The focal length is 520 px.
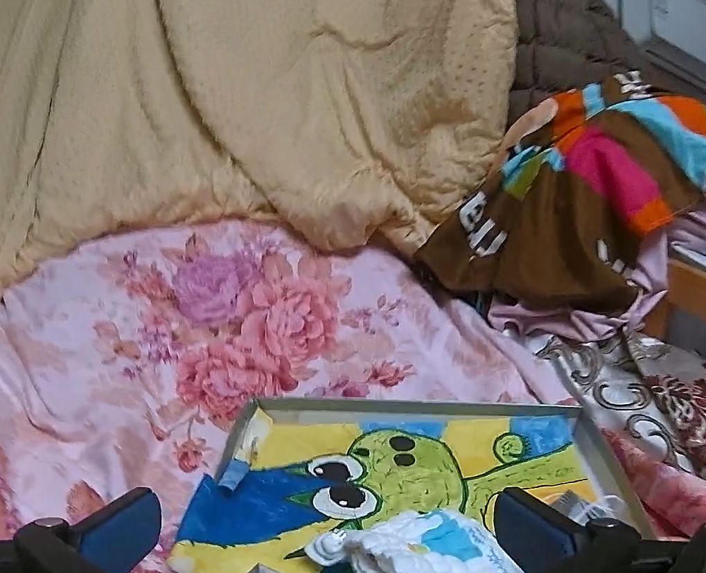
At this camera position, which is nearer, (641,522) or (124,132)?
(641,522)

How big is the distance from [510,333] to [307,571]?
0.454m

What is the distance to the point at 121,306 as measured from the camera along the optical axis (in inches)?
25.47

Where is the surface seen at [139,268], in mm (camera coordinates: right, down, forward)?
(-302, -32, 697)

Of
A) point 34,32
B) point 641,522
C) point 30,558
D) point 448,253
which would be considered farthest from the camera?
point 34,32

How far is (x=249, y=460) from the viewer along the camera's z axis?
1.474 feet

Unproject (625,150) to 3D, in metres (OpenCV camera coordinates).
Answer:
(0.383, -0.205, 0.648)

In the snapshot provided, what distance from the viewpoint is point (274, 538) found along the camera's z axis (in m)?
0.380

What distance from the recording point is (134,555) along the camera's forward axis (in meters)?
0.110

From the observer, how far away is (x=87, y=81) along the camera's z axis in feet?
2.631

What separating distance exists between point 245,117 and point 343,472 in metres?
0.673

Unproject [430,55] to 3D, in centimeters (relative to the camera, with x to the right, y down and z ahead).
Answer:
(14.5, -43.3, 88.8)

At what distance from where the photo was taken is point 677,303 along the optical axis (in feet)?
2.032

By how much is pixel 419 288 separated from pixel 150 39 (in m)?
0.706

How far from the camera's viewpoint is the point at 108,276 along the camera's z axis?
676 millimetres

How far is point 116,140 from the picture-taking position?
80.1 cm

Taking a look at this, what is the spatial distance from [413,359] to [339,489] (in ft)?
0.814

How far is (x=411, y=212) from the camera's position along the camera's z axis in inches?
31.92

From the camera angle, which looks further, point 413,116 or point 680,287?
point 413,116

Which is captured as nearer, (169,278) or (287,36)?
(169,278)

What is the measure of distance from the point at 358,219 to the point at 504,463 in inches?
16.77

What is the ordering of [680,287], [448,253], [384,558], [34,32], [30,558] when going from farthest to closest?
[34,32]
[448,253]
[680,287]
[384,558]
[30,558]

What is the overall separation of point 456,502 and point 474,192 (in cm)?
50.0
